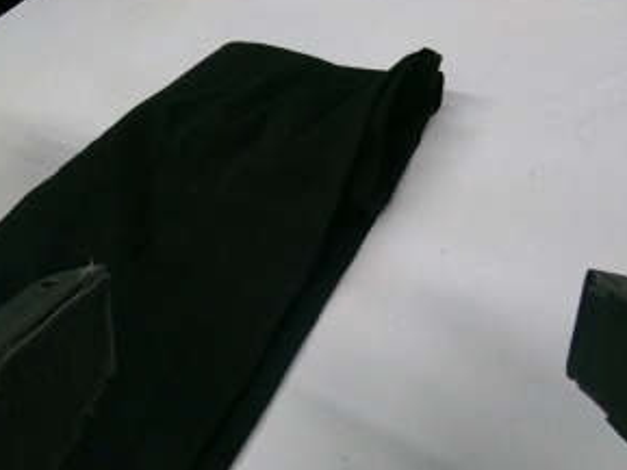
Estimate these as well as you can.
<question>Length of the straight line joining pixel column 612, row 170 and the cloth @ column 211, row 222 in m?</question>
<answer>0.191</answer>
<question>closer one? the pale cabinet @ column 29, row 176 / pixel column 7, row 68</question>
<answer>Pale cabinet not found</answer>
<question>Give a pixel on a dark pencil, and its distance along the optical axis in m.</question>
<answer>Can't see any dark pencil</answer>
